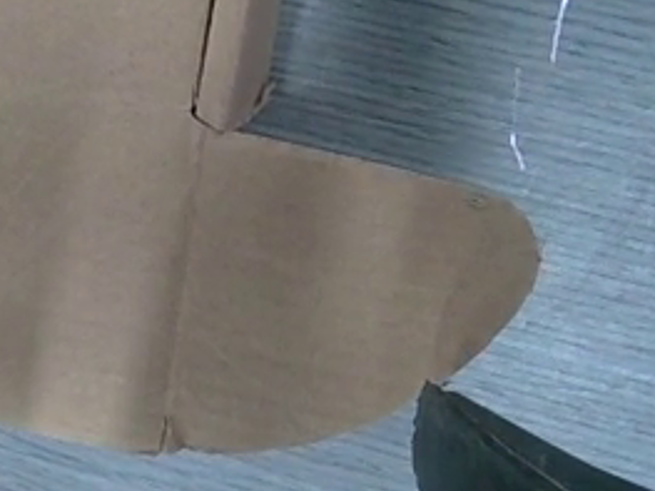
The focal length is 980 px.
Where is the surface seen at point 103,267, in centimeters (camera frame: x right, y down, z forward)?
(-3.5, 0.3, 15.0)

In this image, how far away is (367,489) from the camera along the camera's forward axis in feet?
0.75

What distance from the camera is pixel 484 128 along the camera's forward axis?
0.690 ft

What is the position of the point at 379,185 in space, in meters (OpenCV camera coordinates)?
(0.007, -0.009, 0.146)

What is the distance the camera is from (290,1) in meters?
0.20

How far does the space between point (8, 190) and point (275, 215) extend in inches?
1.66

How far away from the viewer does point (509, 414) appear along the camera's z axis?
0.732 ft

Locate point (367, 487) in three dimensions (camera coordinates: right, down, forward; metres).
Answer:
(0.009, 0.055, 0.228)

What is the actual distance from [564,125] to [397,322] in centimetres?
7.9

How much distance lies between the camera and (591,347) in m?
0.22

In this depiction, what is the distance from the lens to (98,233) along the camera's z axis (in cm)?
14.9

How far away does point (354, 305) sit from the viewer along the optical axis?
0.15 metres

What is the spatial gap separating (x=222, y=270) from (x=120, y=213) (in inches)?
0.71

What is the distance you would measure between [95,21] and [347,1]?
0.244ft

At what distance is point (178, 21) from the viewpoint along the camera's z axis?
0.468ft

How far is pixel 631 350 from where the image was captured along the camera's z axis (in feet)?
0.72
